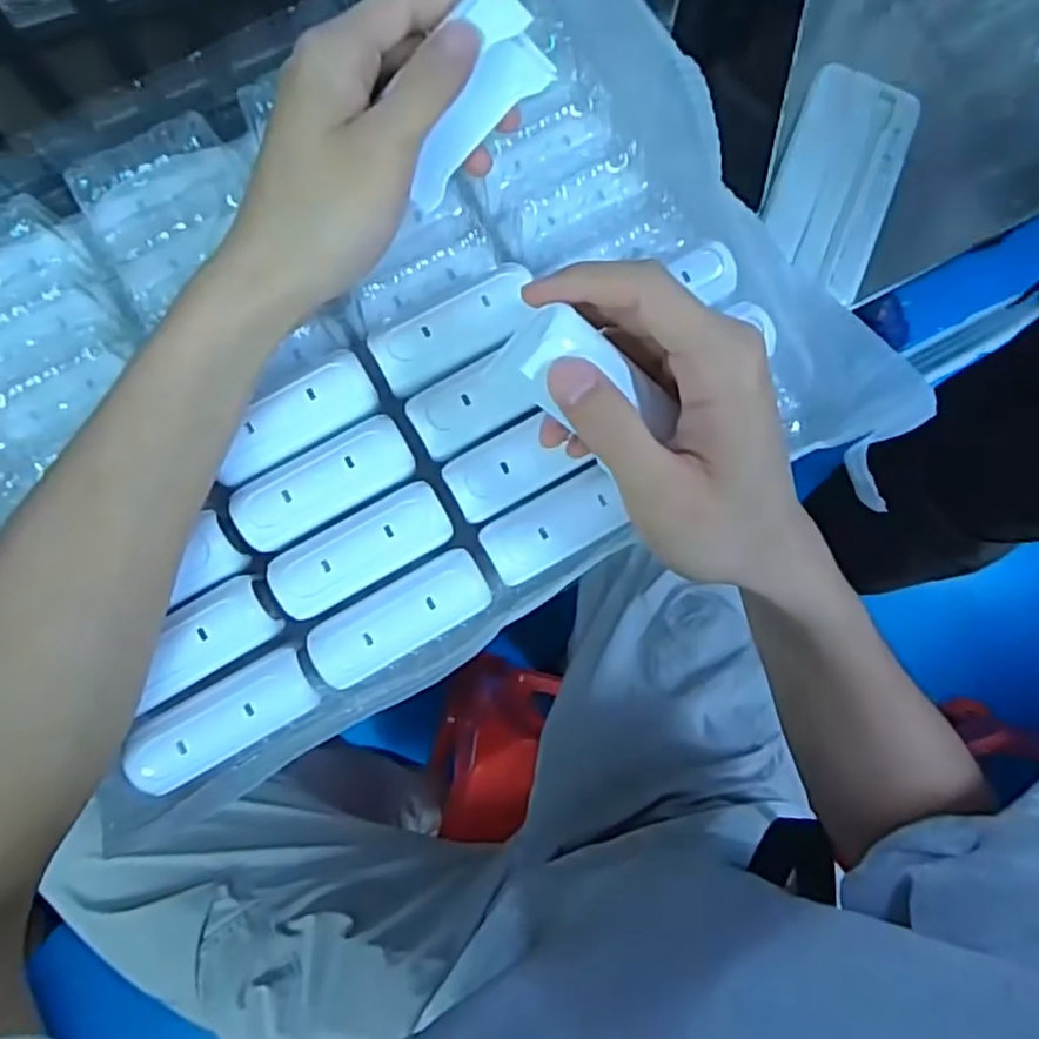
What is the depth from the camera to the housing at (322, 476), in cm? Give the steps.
Opposite edges: (238, 531), (405, 440)
True size parallel to the image plane ≈ 7.9 cm
Size in pixels = √((405 − 238)² + (531 − 440)²) = 190 px
Focal length ≈ 760 px
Depth = focal length × true size / size in pixels = 760 × 7.9 / 190 = 31.6 cm
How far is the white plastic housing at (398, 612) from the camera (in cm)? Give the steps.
Opposite edges: (314, 667), (480, 572)
True size parallel to the image plane ≈ 7.8 cm
Size in pixels = √((480 − 314)² + (667 − 572)²) = 191 px
Depth = focal length × true size / size in pixels = 760 × 7.8 / 191 = 31.0 cm
